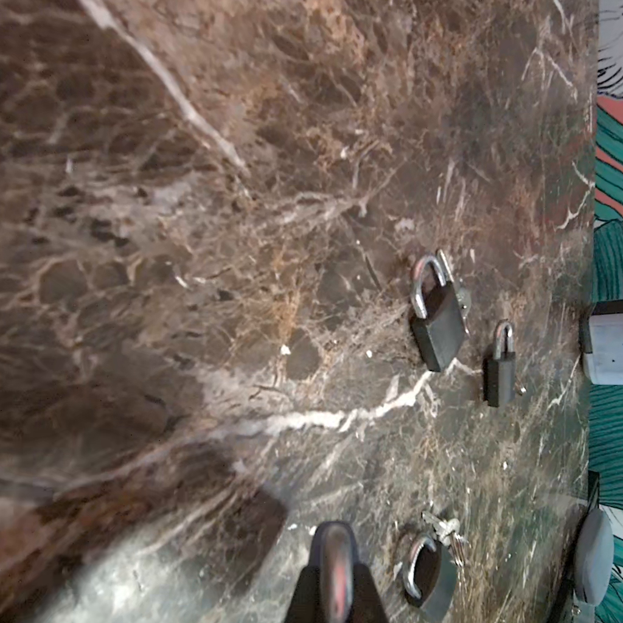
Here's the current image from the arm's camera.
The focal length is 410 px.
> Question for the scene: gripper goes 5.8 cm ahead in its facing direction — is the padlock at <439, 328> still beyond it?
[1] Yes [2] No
[1]
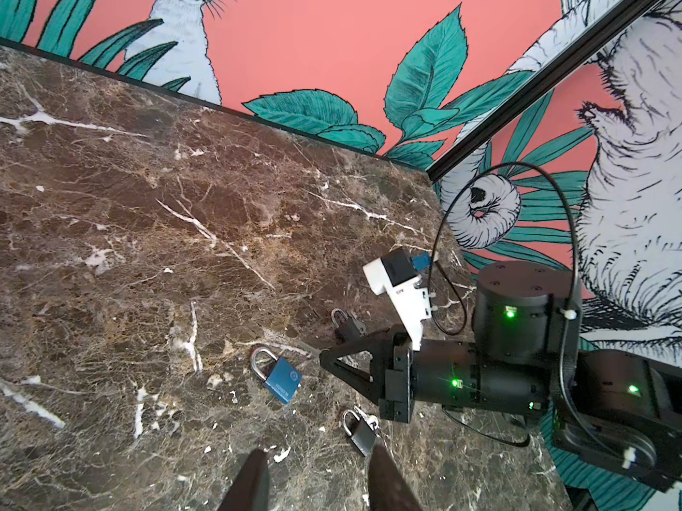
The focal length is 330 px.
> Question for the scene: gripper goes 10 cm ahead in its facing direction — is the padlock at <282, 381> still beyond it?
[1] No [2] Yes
[2]
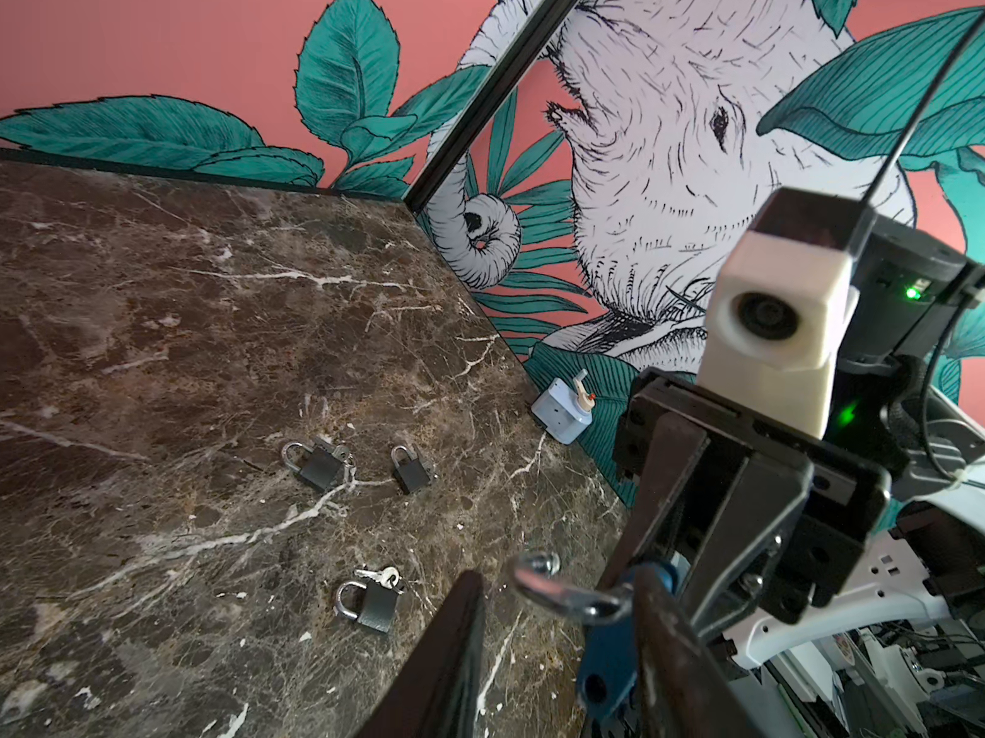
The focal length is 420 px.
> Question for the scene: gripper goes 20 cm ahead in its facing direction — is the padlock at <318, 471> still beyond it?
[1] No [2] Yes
[2]
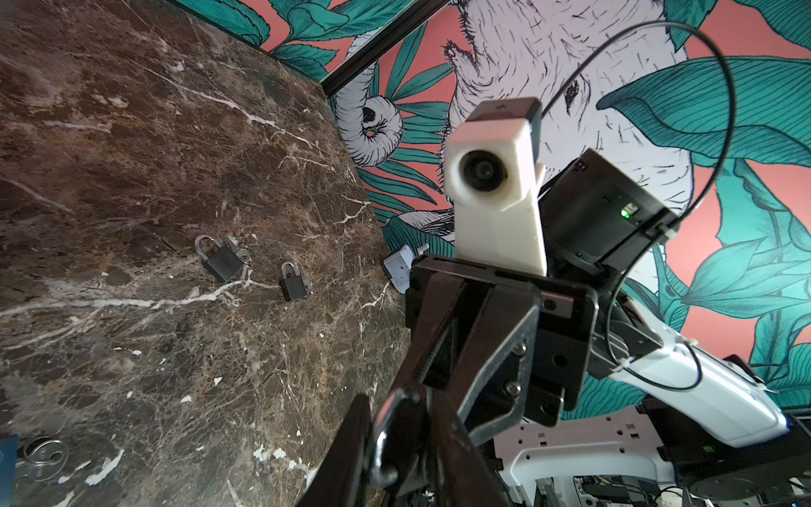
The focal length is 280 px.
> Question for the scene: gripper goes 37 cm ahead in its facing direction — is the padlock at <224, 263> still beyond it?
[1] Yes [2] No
[2]
